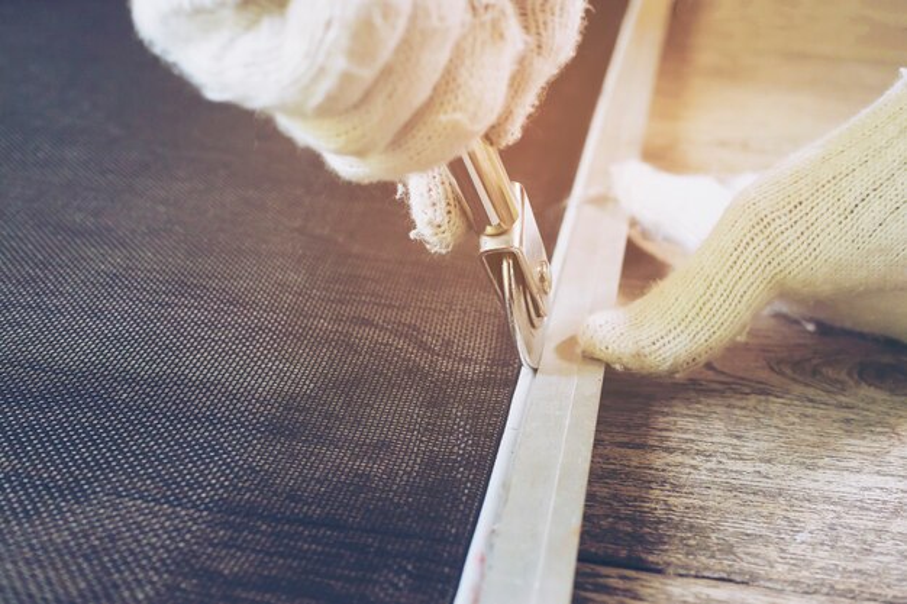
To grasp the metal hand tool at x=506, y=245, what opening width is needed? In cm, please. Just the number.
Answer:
2.0
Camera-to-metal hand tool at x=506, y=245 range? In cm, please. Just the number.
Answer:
41.5
